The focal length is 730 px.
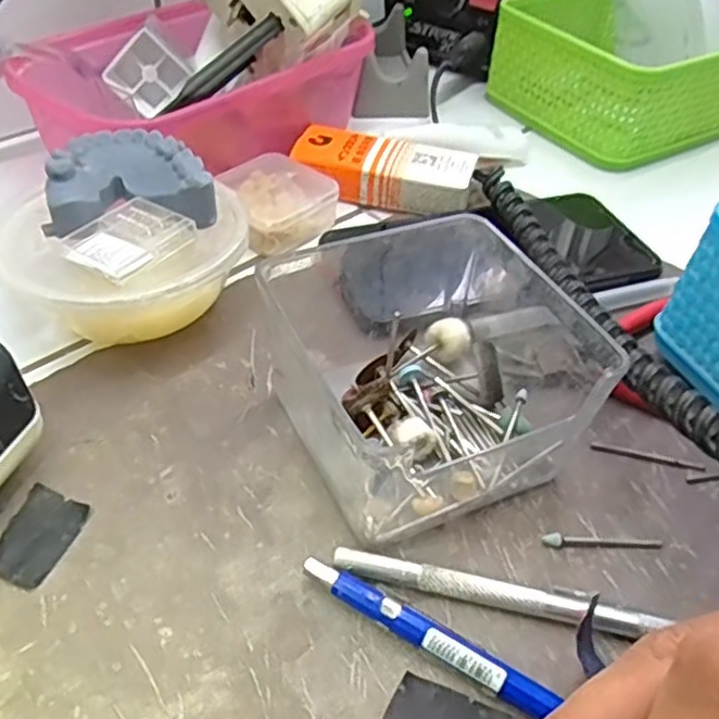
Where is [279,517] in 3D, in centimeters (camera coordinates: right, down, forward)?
(-2.8, 5.5, 25.2)

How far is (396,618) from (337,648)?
2.1cm

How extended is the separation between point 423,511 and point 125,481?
10.6 centimetres

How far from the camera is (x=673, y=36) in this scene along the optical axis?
482 mm

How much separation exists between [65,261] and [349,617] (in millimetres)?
173

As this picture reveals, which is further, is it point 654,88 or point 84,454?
point 654,88

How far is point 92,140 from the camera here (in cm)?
31.7

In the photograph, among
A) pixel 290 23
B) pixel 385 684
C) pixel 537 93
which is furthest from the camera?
pixel 537 93

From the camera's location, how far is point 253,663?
0.21 m

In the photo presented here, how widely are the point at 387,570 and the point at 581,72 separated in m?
0.34

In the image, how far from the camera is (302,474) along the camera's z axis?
0.868ft

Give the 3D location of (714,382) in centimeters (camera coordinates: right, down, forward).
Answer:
(14.0, 0.9, 28.7)

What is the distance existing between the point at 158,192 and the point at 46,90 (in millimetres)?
122

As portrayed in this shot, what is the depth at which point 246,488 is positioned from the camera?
0.26 metres

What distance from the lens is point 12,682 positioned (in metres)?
0.21

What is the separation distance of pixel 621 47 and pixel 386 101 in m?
0.20

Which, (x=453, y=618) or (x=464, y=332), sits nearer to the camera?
(x=453, y=618)

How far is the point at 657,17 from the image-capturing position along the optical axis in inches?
19.12

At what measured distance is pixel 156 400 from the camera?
28.8cm

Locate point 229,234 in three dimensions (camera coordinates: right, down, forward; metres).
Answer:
(-0.055, -0.053, 0.305)

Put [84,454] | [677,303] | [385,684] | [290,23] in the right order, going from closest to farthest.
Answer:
[385,684], [84,454], [677,303], [290,23]

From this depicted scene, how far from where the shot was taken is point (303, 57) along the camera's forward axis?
38.0 cm
